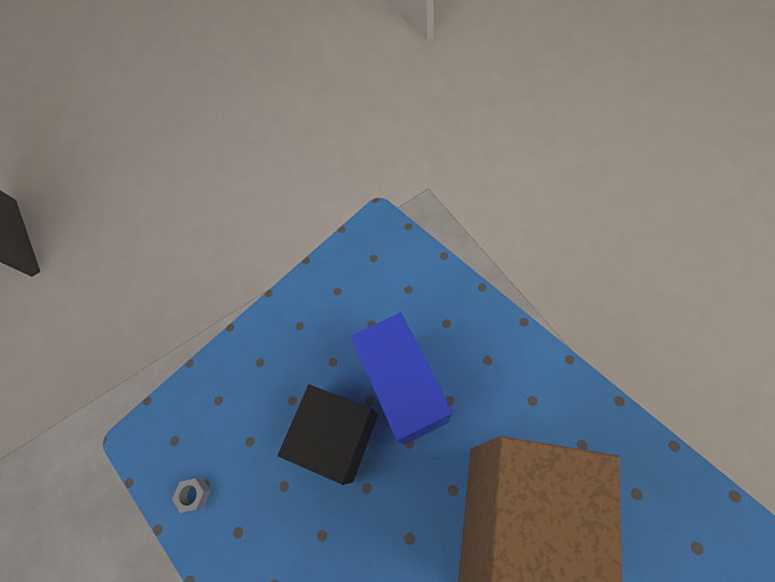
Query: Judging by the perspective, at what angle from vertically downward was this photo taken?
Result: 23 degrees
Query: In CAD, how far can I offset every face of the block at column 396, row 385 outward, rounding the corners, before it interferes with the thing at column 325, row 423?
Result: 1.0 cm
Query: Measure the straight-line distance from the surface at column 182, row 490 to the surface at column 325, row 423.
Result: 15.4 cm
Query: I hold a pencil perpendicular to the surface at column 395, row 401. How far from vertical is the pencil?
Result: 0 degrees
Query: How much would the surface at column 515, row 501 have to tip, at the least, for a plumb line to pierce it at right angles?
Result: 0 degrees
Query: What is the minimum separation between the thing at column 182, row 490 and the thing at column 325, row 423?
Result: 8.2 cm
